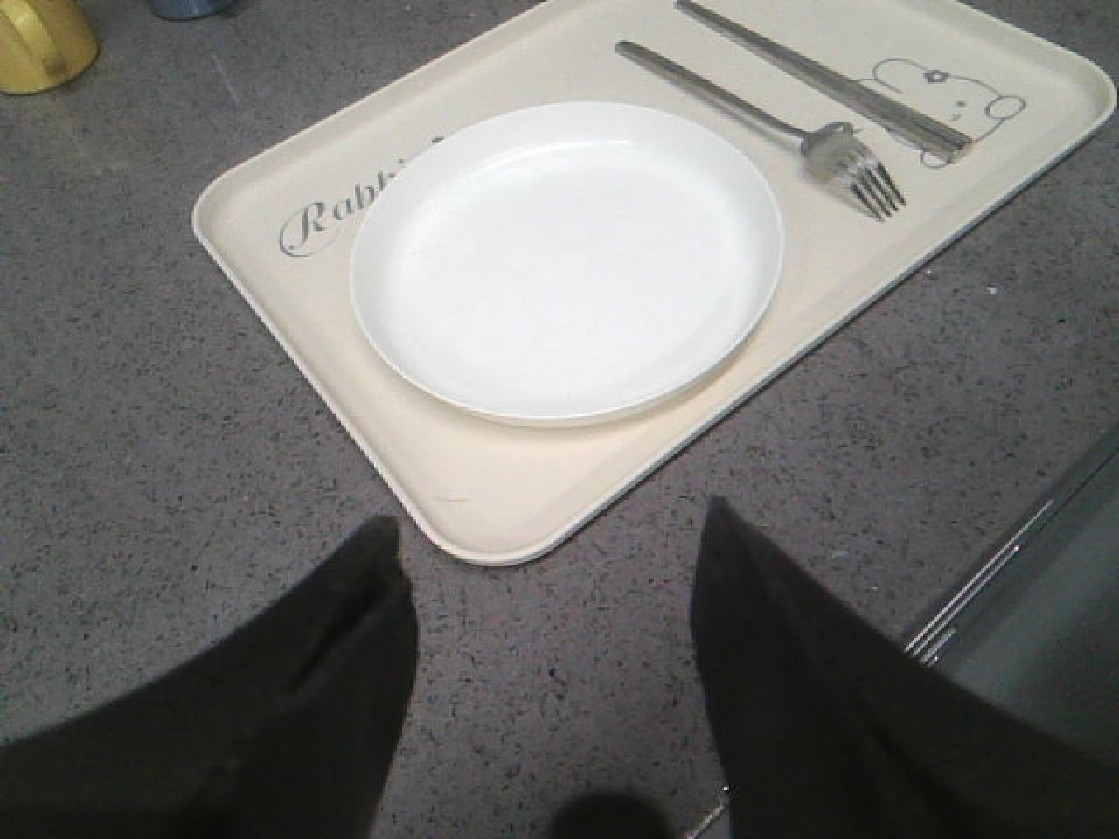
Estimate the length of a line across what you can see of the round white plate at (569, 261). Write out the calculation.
Real size ≈ 18.0 cm
Edges: (352, 263), (780, 263)
Size in pixels = 780 - 352 = 428 px
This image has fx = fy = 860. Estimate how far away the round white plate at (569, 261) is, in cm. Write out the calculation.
Depth = focal length × real size / size in pixels = 860 × 18.0 / 428 = 36.2 cm
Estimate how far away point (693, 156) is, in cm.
39.6
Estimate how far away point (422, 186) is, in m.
0.400
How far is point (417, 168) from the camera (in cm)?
40.0
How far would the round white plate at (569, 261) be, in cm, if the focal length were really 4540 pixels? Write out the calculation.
Depth = focal length × real size / size in pixels = 4540 × 18.0 / 428 = 190.9 cm
